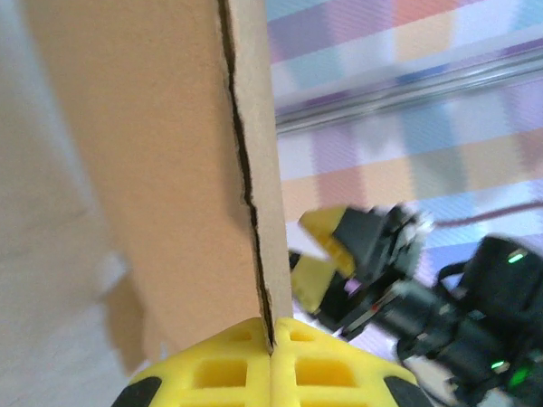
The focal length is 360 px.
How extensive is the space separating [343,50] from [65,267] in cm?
51.2

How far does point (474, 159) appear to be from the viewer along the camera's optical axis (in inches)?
24.52

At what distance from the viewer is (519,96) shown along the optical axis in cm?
62.4

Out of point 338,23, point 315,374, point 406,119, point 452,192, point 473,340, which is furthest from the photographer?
point 406,119

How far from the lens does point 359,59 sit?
1.971 feet

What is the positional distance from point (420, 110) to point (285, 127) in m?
0.264

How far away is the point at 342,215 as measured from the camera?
0.290 meters

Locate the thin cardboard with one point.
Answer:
(166,167)

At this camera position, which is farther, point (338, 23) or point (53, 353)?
point (338, 23)

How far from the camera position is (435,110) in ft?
2.193

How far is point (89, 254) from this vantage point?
0.459 meters

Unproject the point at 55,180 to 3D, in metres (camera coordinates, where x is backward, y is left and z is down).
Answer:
(-0.431, 0.265, -0.028)

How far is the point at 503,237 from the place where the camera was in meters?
0.306

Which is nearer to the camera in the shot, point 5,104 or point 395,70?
point 5,104

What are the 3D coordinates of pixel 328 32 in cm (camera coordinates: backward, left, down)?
(-53.5, -8.7, -25.9)

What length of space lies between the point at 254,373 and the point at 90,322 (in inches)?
17.94

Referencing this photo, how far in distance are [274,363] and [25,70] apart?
0.495 m

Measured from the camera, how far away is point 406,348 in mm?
291
